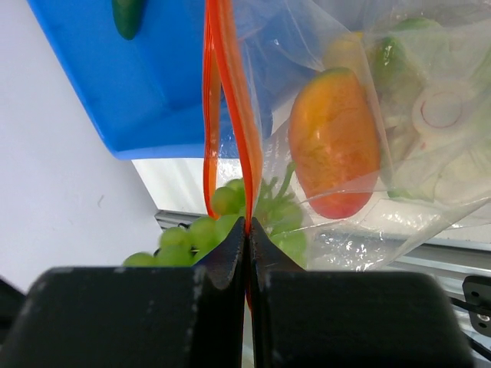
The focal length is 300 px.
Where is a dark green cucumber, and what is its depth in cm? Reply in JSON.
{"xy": [126, 26], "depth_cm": 46.7}
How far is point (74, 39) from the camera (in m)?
0.451
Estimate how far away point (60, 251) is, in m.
0.786
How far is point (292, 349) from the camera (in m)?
0.030
